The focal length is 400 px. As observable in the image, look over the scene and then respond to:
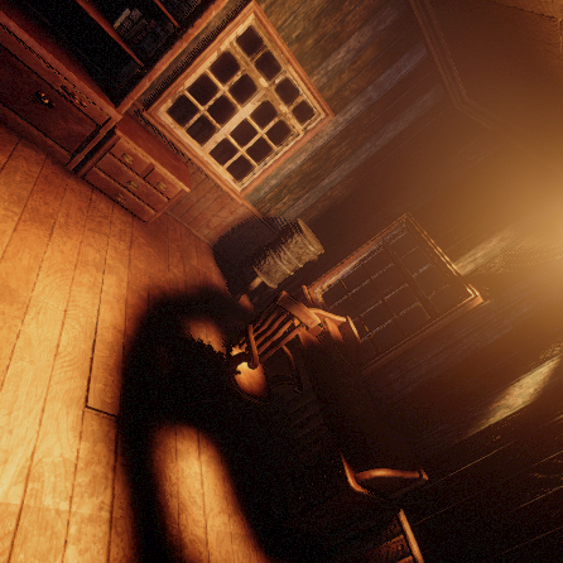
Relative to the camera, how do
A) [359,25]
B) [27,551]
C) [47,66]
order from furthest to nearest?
[359,25] > [47,66] > [27,551]

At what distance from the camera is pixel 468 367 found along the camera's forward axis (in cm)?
362

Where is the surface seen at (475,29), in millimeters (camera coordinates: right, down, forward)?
(1910, -2472, 3957)

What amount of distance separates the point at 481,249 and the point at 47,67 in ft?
14.6

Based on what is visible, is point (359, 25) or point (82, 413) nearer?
point (82, 413)

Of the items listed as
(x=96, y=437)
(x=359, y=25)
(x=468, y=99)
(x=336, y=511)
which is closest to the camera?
(x=96, y=437)

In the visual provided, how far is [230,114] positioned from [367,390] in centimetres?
1263

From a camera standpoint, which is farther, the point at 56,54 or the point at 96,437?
the point at 56,54

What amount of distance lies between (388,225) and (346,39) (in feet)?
7.16

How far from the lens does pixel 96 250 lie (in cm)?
375

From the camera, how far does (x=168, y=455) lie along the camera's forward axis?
9.58 feet

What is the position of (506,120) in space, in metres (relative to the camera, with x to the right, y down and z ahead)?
(2.64, -1.88, 4.67)

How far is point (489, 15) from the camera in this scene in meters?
3.58

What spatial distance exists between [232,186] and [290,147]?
0.91 metres

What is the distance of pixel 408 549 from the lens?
316 cm

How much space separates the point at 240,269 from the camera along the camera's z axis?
226 inches

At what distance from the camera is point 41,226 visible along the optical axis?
3.37 meters

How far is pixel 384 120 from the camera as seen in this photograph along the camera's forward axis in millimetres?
5325

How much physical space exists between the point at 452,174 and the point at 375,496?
373 cm

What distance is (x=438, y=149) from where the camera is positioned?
5270mm

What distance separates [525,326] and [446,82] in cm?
331

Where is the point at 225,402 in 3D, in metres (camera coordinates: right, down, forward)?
(-0.50, 1.09, 3.65)
